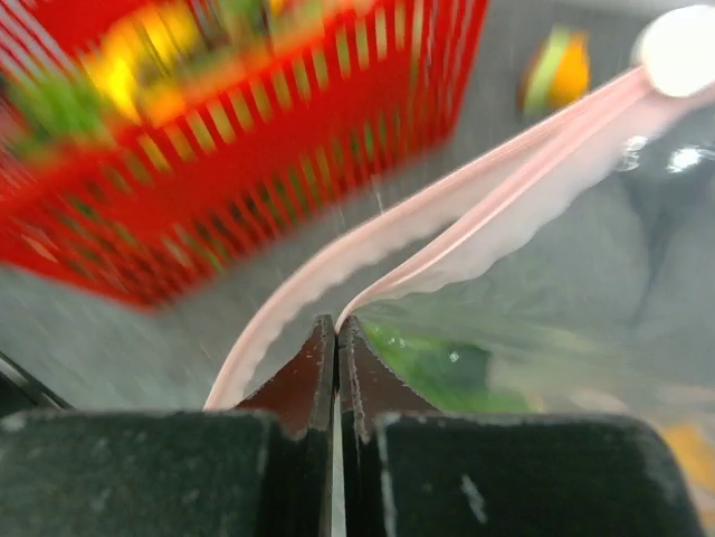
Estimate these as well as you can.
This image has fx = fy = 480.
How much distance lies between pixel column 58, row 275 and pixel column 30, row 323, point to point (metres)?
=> 0.194
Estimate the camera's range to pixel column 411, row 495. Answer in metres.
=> 0.031
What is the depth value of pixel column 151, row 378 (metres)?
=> 0.459
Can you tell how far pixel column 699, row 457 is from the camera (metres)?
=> 0.375
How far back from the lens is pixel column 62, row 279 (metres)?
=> 0.365
